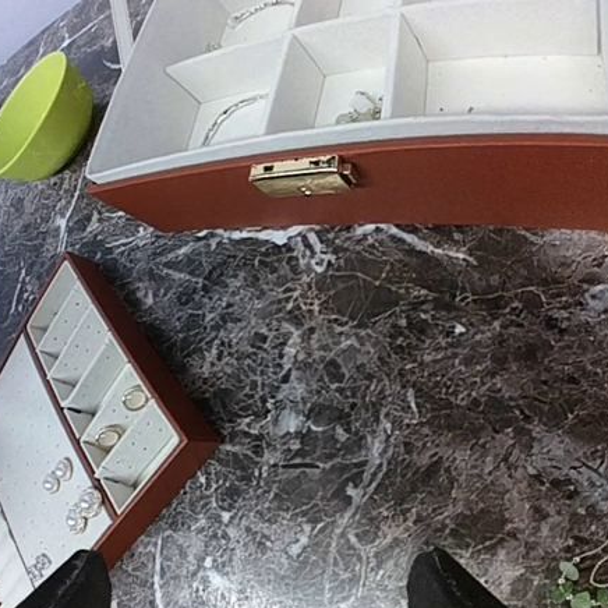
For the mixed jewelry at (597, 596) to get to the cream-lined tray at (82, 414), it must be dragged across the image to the left.
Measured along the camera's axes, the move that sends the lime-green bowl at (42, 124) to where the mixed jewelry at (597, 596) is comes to 26 cm right, 23 cm down and 17 cm back.
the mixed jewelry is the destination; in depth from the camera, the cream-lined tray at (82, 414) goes closer
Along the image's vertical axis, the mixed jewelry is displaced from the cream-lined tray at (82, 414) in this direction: down.
